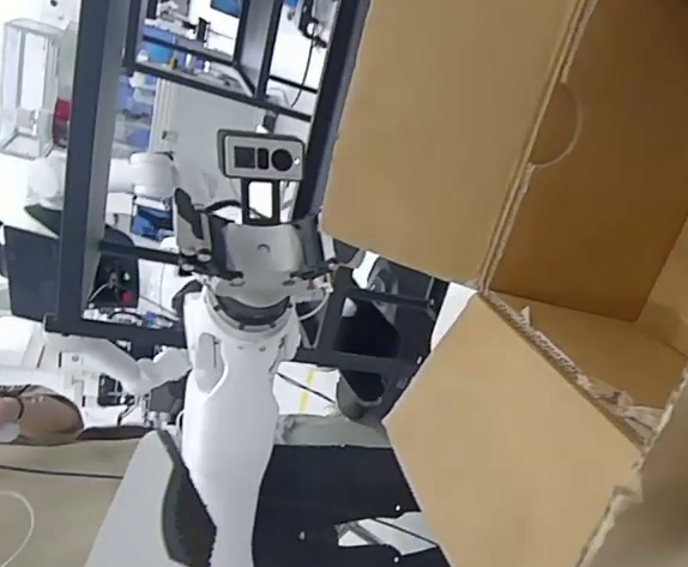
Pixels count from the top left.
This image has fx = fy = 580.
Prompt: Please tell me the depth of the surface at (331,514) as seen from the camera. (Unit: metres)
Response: 1.007 m

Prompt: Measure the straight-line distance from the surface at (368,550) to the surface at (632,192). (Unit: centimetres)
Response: 86.2 cm

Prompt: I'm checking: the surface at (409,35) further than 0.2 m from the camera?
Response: yes

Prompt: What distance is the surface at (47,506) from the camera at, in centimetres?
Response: 83.9 cm

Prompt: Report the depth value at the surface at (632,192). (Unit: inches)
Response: 14.8 in

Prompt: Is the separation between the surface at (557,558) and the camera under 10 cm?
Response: no

